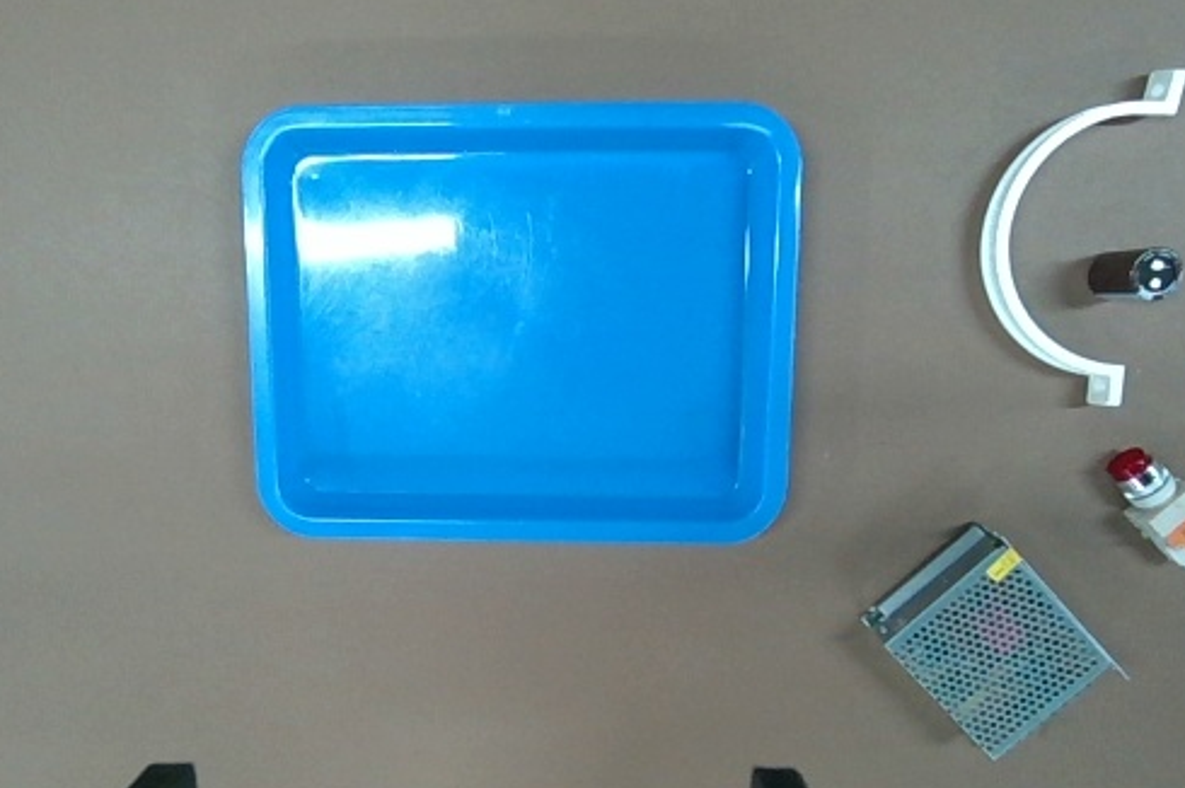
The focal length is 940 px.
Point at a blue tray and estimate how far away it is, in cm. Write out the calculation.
Location: (521, 308)
Opposite edges: (250, 321), (794, 321)
Apparent span = 794 − 250 = 544 px
Actual span ≈ 33.6 cm
Distance from the camera = focal length × actual span / apparent span = 940 × 33.6 / 544 = 58.1 cm
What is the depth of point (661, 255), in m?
0.590
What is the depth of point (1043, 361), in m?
0.580
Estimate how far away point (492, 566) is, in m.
0.630
